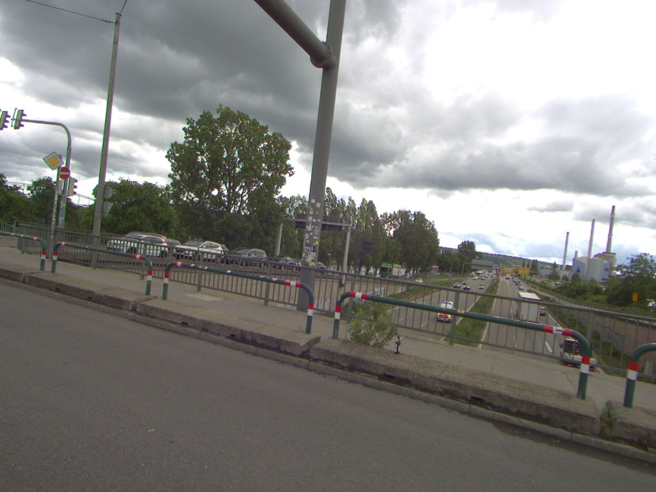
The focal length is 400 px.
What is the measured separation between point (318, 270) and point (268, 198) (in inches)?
1781

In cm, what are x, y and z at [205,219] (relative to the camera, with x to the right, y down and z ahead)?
(-1700, -352, 5589)

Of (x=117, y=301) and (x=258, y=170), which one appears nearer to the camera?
(x=117, y=301)

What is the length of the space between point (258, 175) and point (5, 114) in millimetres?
30666

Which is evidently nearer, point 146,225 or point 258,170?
point 146,225

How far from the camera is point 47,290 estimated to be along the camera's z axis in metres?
8.05

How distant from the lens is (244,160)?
50.7 m

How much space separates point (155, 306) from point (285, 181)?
50.8 metres

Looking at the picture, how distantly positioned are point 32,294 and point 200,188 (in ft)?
140

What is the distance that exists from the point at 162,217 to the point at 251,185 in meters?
14.7

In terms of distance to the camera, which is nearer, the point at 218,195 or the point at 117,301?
the point at 117,301

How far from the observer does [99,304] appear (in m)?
7.35

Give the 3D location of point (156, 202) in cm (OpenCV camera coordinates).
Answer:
(-1690, -407, 3970)

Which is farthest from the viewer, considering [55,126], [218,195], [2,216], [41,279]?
[218,195]

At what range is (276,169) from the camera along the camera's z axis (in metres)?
53.9

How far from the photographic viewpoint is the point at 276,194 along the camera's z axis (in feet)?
181

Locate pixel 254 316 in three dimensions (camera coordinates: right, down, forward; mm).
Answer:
(-1445, 1336, 7910)

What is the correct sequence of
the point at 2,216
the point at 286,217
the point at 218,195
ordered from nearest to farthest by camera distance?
the point at 2,216 < the point at 218,195 < the point at 286,217

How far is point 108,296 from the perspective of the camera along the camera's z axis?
7293mm

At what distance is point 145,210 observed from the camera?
128 ft

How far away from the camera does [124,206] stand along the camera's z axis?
38.8 m

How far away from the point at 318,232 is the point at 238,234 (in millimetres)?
42548

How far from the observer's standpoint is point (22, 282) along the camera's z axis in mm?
8475
